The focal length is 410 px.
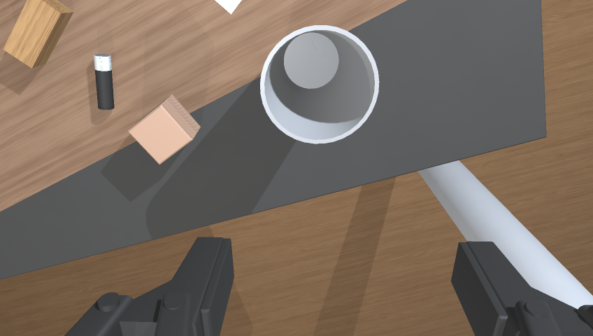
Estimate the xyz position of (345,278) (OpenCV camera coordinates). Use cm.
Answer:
(19.3, 43.2, 161.6)

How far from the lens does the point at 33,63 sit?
36.3cm

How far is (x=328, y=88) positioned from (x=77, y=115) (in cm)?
24.7

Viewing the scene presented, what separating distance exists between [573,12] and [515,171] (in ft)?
1.721

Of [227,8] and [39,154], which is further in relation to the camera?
[39,154]

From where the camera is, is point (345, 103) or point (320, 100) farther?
point (320, 100)

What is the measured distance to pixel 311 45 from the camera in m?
0.380

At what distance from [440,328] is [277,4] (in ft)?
5.598

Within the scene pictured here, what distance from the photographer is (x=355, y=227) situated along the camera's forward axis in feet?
4.996

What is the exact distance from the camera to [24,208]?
447 millimetres

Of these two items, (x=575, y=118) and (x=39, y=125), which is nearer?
(x=39, y=125)

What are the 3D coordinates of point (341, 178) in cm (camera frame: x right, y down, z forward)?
(4.8, 1.1, 44.0)

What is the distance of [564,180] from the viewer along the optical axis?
1463mm

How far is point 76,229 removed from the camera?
459 millimetres

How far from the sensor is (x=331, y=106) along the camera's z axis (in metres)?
0.346

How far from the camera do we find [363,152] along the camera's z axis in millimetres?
429

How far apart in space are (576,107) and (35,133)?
1521 millimetres
